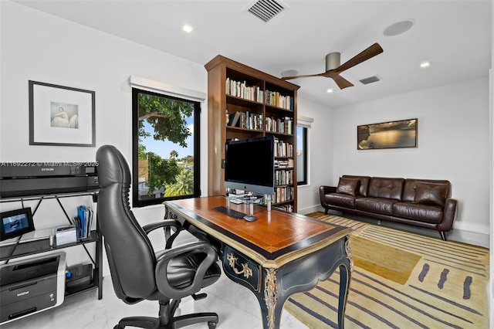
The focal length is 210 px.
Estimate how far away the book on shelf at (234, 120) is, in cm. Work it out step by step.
Endpoints: (237, 111), (232, 126)
Actual size ≈ 22.5 cm
Size in the image = √((237 - 232)² + (126 - 111)²) = 16 px
Distance = focal length × actual size / size in the image = 210 × 22.5 / 16 = 295.3 cm
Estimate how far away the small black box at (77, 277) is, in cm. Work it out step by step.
Endpoints: (79, 263), (79, 291)
Actual size ≈ 23.9 cm
Size in the image = 291 - 263 = 28 px
Distance = focal length × actual size / size in the image = 210 × 23.9 / 28 = 179.2 cm
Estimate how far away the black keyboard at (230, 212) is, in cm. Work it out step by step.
Endpoints: (215, 207), (243, 218)
Actual size ≈ 24.5 cm
Size in the image = √((243 - 215)² + (218 - 207)²) = 30 px
Distance = focal length × actual size / size in the image = 210 × 24.5 / 30 = 171.5 cm
